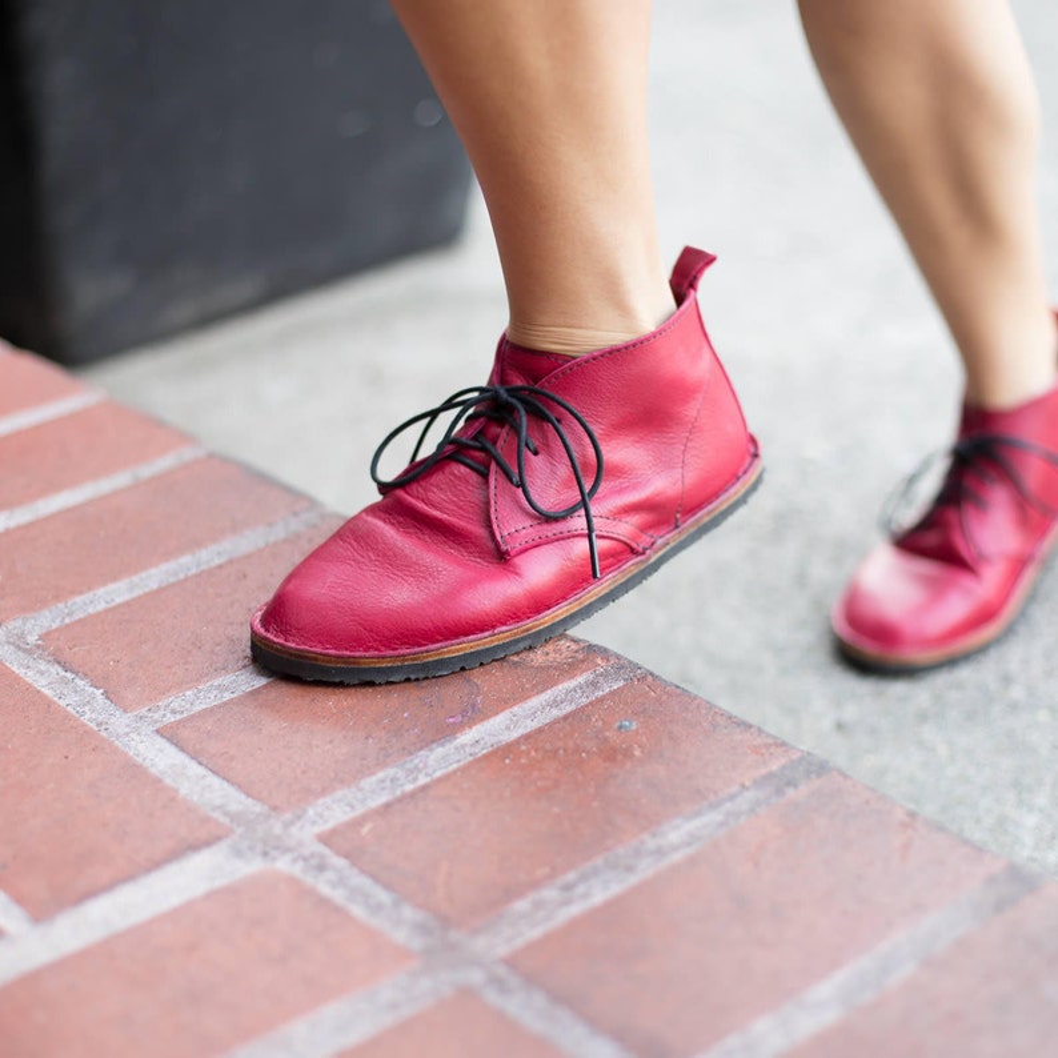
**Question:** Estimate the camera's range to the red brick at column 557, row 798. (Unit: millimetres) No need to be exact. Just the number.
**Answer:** 912

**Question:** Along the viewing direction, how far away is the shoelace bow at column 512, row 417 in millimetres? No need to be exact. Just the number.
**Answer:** 1013

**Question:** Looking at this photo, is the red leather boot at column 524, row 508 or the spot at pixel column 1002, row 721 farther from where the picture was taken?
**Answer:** spot at pixel column 1002, row 721

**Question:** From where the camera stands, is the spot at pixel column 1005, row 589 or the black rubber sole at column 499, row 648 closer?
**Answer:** black rubber sole at column 499, row 648

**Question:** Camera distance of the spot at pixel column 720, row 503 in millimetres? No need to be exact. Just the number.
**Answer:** 1066

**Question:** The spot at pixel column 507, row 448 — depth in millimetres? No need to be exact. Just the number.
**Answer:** 1010

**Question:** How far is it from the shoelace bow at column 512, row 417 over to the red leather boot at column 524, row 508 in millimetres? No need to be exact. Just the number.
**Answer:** 43

